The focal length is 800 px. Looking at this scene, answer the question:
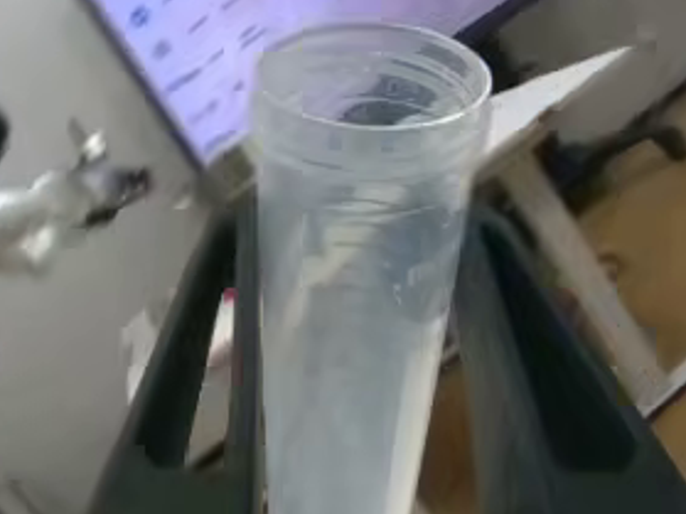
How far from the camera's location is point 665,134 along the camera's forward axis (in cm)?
298.8

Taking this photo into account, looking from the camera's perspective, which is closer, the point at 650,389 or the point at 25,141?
the point at 650,389

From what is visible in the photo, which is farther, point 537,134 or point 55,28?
point 55,28

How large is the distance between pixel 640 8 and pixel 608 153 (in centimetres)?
90.6

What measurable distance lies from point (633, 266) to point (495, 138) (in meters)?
1.06

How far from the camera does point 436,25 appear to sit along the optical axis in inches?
117.95

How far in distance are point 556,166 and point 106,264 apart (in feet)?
5.92

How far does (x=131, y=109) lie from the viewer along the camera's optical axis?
2948mm

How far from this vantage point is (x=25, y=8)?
2.85 m

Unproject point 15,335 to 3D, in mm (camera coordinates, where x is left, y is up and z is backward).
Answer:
(1237, -297, -2920)

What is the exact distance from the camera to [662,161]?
3115 mm

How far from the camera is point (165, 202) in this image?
3.06 meters

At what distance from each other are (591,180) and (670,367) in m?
1.63

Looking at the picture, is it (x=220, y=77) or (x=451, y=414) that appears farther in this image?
(x=220, y=77)

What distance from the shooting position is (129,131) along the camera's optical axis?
294.8cm

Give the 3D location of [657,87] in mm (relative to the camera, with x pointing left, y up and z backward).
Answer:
(-1415, 767, -3679)

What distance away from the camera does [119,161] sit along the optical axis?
2.94m

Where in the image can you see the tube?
(347,382)
